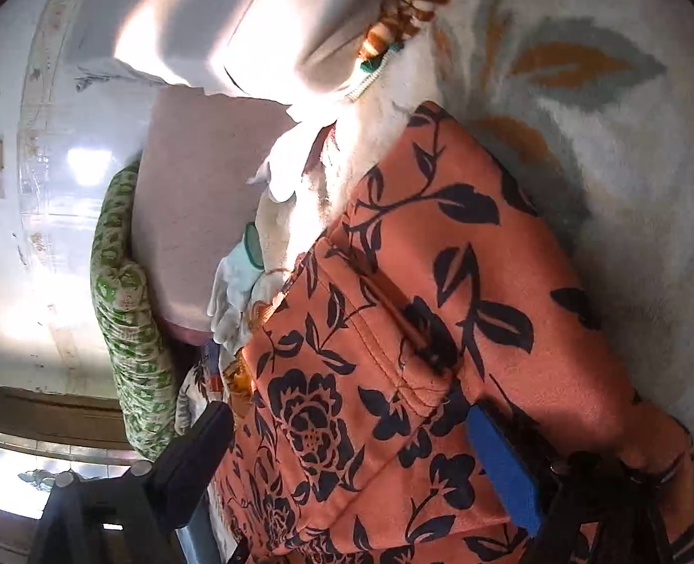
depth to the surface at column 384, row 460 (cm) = 13
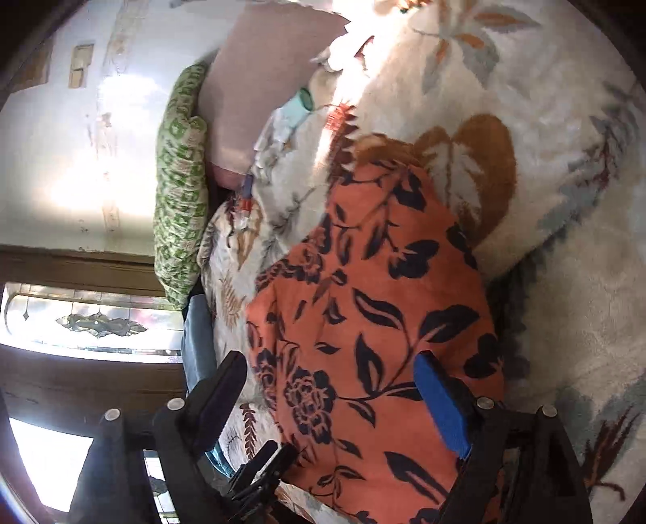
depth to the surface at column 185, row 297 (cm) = 73
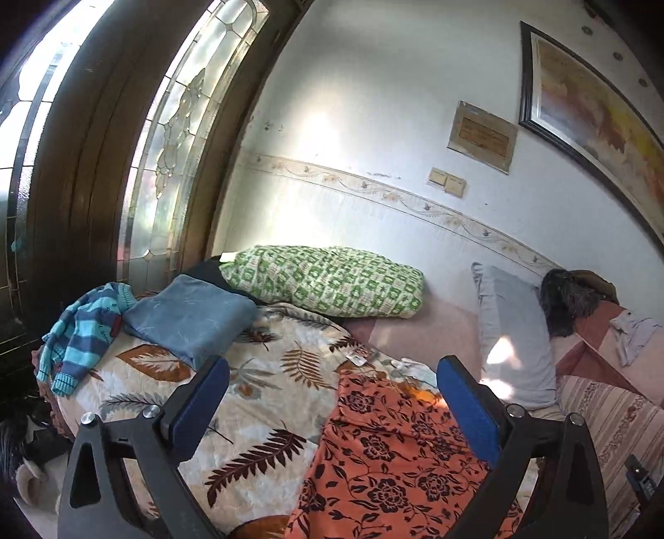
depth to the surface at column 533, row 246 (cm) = 91
